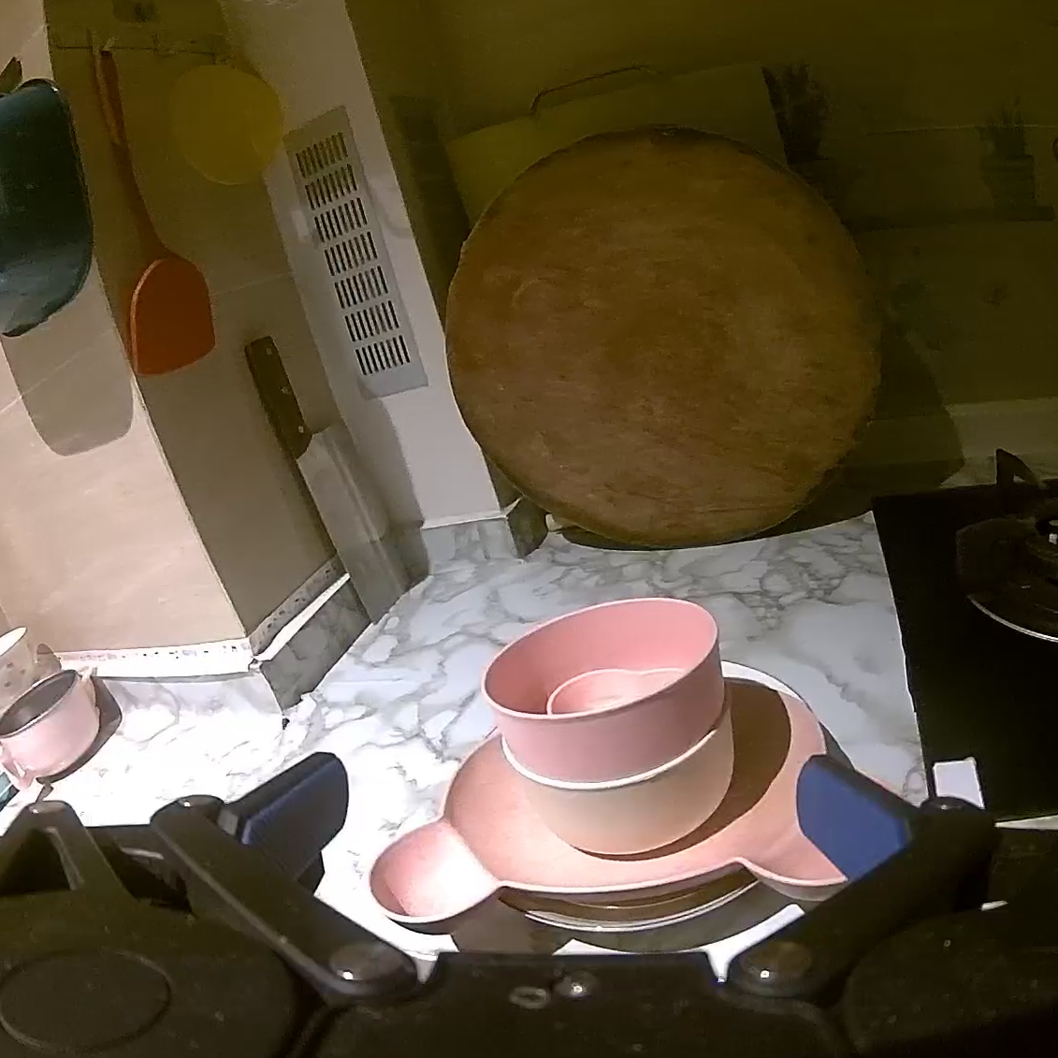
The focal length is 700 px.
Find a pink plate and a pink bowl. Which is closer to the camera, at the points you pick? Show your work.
Pink plate: at (487, 845), depth ≈ 34.2 cm
Pink bowl: at (648, 714), depth ≈ 28.1 cm
Compare the depths: 28.1 < 34.2
Closer: pink bowl
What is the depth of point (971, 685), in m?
0.38
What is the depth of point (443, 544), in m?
0.74
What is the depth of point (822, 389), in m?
0.54
